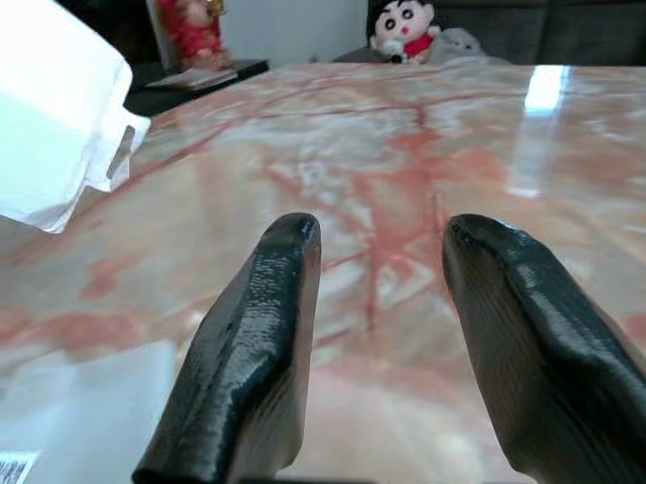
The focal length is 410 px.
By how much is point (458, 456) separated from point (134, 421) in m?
0.124

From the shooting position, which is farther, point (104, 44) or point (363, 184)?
point (363, 184)

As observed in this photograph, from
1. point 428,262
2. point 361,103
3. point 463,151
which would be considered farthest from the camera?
point 361,103

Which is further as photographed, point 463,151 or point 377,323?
point 463,151

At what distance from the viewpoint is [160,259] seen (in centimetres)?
25.8

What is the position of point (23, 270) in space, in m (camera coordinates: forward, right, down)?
(0.258, -0.189, 0.024)

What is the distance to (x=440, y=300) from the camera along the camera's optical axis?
21.1cm

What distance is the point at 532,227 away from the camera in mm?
262

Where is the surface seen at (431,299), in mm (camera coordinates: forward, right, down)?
(212, 57, 35)

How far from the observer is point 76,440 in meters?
0.156

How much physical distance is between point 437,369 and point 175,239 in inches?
7.48

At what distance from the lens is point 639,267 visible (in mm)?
223

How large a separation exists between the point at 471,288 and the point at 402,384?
101mm

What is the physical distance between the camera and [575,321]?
5.8cm

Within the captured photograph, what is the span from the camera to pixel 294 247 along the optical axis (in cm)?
7.5

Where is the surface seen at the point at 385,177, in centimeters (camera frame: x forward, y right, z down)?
(33.7, 5.3, -4.6)

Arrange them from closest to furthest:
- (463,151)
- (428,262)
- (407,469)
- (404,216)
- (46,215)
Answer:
(407,469), (46,215), (428,262), (404,216), (463,151)

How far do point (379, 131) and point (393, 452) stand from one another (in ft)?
1.149

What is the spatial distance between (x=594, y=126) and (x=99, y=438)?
0.484 metres

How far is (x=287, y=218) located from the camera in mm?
91

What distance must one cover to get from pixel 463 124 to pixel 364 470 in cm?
38.8

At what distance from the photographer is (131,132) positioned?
240 millimetres

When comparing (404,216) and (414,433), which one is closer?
(414,433)
